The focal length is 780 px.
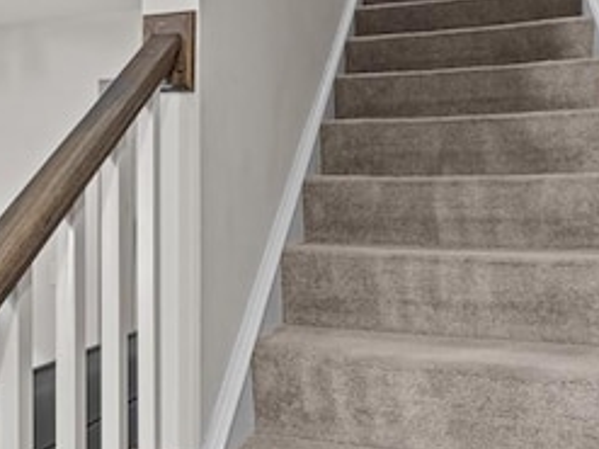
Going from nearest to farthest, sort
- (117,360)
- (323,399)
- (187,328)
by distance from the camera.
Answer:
1. (117,360)
2. (187,328)
3. (323,399)

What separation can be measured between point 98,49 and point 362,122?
2308 mm

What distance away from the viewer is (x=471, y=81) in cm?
257

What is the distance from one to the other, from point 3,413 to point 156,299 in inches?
17.6

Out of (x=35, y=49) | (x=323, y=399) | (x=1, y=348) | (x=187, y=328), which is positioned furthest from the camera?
(x=35, y=49)

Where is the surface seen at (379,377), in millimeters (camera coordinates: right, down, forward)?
(153, 303, 1645)

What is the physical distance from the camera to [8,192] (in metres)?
4.39

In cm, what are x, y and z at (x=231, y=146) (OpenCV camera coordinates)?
(-15, -17, 165)

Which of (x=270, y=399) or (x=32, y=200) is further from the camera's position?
(x=270, y=399)

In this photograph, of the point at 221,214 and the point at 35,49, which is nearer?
the point at 221,214

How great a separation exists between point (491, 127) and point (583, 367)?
3.03 feet

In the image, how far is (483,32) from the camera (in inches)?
110

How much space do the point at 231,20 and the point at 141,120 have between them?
0.41 meters

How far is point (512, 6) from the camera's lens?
9.91ft

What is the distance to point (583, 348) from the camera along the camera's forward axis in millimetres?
1768

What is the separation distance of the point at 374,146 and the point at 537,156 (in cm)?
46

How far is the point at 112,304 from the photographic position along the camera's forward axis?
1.20m

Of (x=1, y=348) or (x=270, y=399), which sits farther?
(x=270, y=399)

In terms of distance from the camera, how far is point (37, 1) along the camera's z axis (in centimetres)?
386

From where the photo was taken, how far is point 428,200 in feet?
7.05

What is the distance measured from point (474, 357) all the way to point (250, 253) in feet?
1.71

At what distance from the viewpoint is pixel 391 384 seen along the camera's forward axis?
164cm

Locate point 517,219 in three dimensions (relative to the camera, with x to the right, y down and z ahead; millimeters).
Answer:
(542, -19, 2084)
